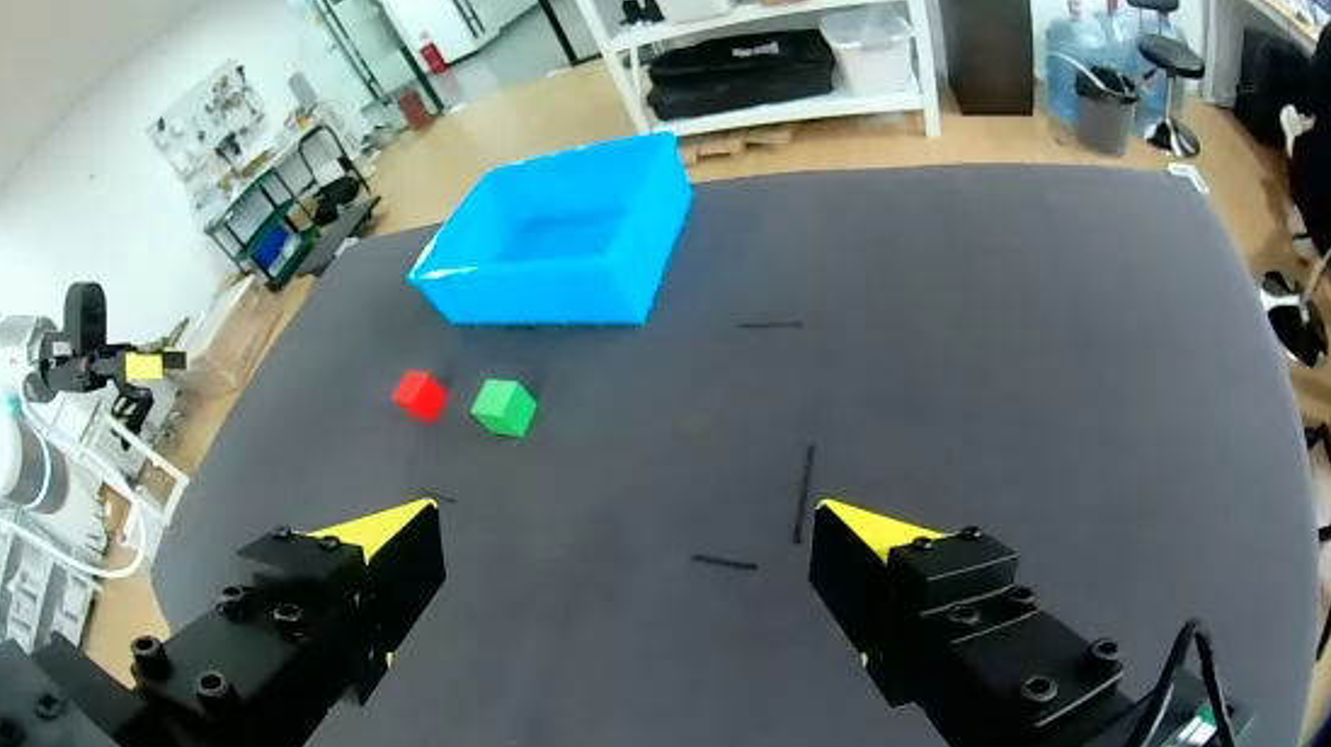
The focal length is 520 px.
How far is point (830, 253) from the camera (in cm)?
36.8
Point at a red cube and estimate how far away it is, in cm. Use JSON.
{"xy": [420, 396], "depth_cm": 40.1}
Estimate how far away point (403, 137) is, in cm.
412.6
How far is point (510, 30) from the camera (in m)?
3.495
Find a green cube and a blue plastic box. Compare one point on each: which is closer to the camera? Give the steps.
Green cube: at (503, 408), depth ≈ 35.0 cm
Blue plastic box: at (561, 238), depth ≈ 51.2 cm
Compare the depths: 35.0 < 51.2
Closer: green cube
